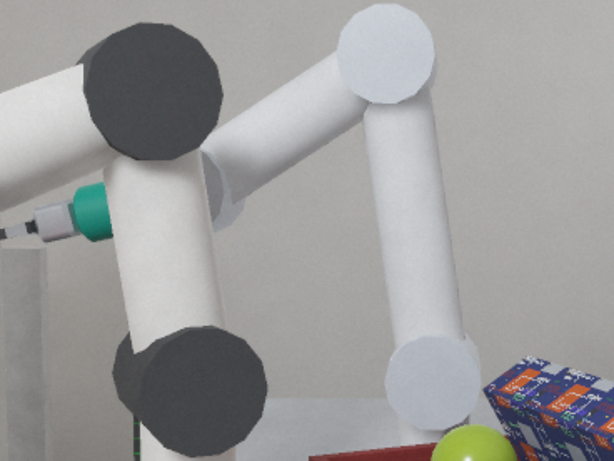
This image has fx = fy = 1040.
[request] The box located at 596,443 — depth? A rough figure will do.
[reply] It's about 34 inches away.
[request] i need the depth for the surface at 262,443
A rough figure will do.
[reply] Close to 54 inches.
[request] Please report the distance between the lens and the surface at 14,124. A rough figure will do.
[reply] The surface at 14,124 sits about 31 inches away.
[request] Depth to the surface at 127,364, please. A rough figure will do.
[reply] About 35 inches from the camera.
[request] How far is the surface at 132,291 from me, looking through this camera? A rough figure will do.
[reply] Roughly 34 inches from the viewpoint.
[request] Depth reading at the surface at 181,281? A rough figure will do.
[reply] Maybe 34 inches.
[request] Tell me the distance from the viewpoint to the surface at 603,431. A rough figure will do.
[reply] It's roughly 33 inches from the lens.
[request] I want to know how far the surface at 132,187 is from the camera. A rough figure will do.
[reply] Around 33 inches.
